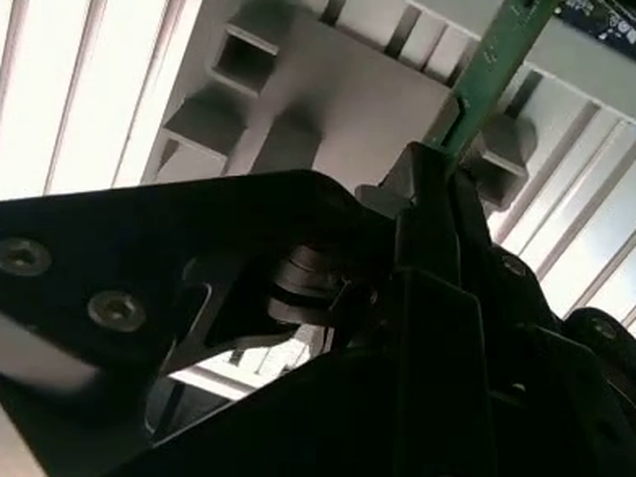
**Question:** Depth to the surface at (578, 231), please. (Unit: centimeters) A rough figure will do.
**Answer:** about 41 cm

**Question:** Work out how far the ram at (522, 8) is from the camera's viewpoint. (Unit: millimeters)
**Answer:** about 156 mm

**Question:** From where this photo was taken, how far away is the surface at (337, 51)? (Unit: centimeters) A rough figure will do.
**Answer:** about 36 cm

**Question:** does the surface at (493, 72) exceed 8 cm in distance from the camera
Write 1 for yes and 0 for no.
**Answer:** 1

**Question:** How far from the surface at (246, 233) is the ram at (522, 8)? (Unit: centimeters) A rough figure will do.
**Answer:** about 10 cm

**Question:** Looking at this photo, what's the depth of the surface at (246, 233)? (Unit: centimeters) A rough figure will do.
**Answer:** about 10 cm

